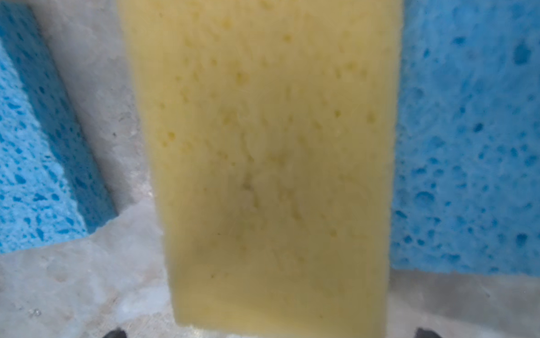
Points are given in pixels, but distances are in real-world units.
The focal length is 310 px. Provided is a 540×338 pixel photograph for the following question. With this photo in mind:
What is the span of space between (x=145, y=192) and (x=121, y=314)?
0.062m

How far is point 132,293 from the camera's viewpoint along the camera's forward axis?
138mm

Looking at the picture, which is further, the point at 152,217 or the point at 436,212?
the point at 152,217

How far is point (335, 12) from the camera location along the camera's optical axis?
74 millimetres

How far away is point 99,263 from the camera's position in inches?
5.38

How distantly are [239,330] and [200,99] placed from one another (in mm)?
73

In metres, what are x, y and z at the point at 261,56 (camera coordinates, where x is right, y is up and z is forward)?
(-0.002, 0.028, 0.081)

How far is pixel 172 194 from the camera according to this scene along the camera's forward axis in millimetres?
98

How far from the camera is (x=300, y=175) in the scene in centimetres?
8.8

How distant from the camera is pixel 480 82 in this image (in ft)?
0.248

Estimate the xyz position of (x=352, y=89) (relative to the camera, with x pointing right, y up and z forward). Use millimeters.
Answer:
(21, 19, 78)

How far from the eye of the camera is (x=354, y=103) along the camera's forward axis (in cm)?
7.9

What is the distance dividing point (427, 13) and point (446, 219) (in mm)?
52

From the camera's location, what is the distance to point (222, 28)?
0.267 ft

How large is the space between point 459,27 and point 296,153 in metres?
0.049

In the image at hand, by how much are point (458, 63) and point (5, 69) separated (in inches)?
5.29

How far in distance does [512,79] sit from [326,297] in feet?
0.246

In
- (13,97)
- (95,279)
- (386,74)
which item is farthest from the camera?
(95,279)

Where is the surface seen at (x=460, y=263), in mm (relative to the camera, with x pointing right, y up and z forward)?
(57, -26, 90)

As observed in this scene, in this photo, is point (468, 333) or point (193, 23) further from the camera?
point (468, 333)

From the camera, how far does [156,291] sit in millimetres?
135

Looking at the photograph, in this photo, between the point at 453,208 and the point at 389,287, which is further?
the point at 389,287

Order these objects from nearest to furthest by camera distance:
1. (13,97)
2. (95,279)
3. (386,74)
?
(386,74)
(13,97)
(95,279)
